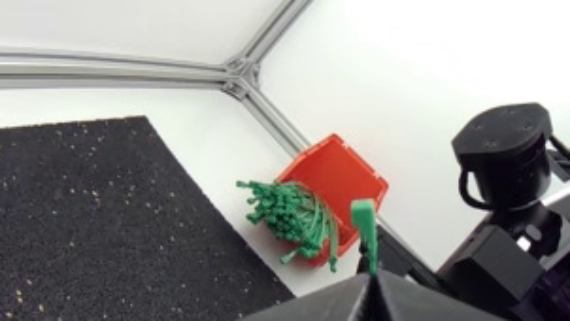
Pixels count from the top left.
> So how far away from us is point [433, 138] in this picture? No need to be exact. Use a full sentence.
The estimated depth of point [433, 138] from the camera is 824 mm.
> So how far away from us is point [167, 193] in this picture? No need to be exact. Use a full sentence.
The estimated depth of point [167, 193] from the camera is 537 mm.
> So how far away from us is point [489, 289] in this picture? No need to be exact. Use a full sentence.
The estimated depth of point [489, 289] from the camera is 226 mm.
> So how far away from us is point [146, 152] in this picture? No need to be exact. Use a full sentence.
The estimated depth of point [146, 152] from the camera is 569 mm.
